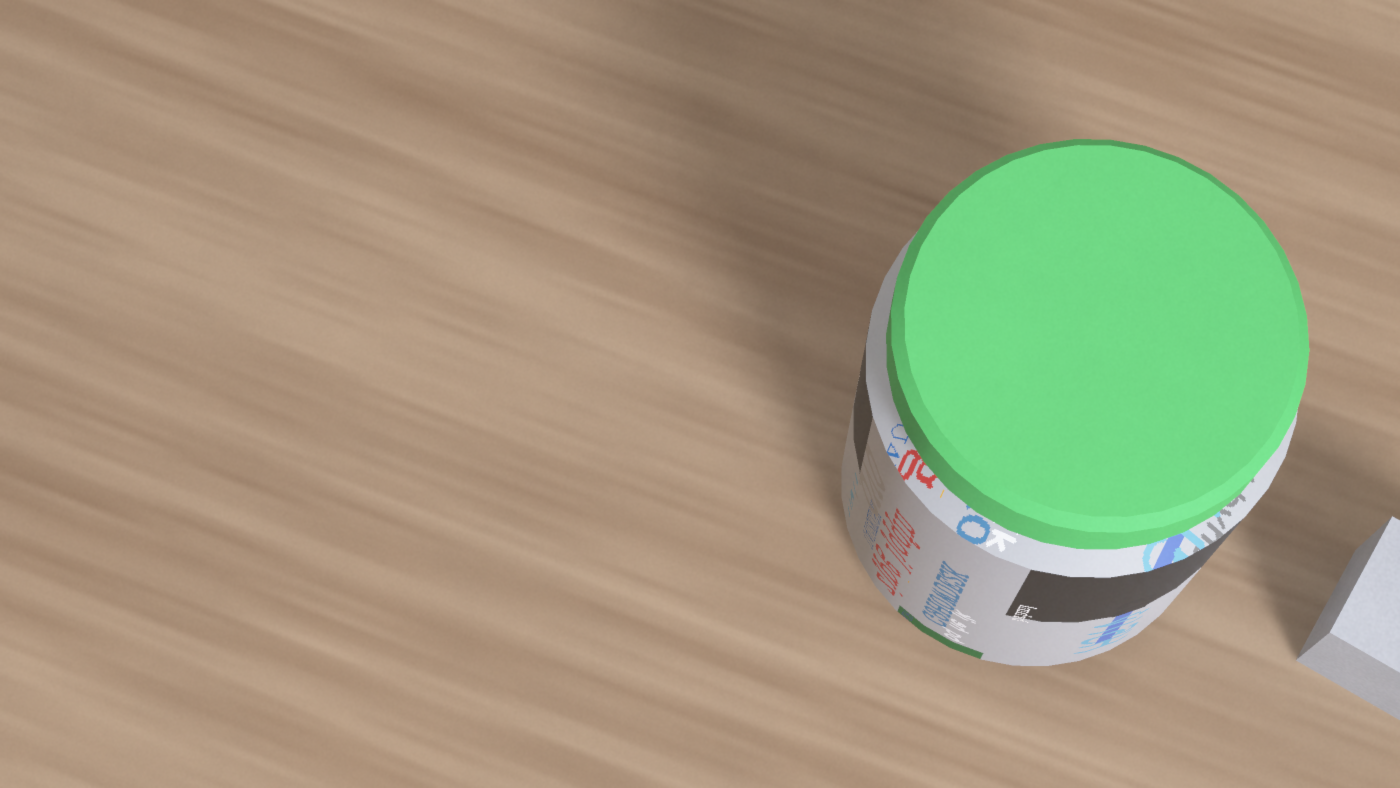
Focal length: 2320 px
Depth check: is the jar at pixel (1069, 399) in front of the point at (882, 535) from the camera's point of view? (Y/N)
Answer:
Y.
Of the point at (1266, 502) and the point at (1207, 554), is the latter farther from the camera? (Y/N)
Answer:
N.
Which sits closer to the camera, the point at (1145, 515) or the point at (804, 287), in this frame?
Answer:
The point at (1145, 515).
